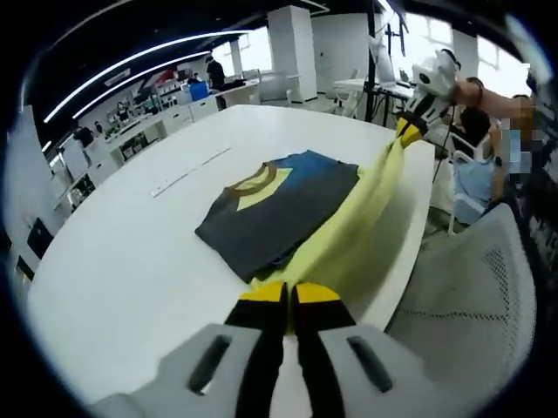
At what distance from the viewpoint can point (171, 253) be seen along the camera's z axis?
0.275 metres

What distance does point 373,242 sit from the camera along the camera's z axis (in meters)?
0.257

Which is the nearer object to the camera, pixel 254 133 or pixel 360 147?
pixel 360 147

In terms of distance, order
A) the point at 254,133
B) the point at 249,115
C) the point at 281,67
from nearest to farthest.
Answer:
1. the point at 254,133
2. the point at 249,115
3. the point at 281,67

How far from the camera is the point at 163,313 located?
19.3cm

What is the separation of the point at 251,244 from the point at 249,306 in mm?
188

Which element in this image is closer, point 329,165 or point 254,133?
point 329,165

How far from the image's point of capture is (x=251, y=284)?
0.751 ft

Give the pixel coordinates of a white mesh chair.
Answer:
(466, 295)

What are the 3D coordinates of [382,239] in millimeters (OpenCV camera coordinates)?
(147, 54, 257)

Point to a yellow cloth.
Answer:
(357,218)

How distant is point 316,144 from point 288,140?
0.314ft

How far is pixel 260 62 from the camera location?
13.774ft

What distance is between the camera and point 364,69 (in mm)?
3274

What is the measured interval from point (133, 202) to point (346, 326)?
605mm

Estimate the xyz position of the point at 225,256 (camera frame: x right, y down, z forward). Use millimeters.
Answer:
(-93, 76, 256)

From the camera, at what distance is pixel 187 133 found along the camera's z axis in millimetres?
786

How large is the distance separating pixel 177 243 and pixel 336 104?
11.570 ft

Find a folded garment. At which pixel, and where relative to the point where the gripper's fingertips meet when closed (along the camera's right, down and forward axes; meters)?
(281, 208), offset (-0.009, -0.045, 0.198)

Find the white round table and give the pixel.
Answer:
(122, 261)

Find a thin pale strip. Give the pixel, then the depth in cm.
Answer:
(187, 171), 47.9 cm

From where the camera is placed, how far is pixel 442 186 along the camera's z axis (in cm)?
69.5
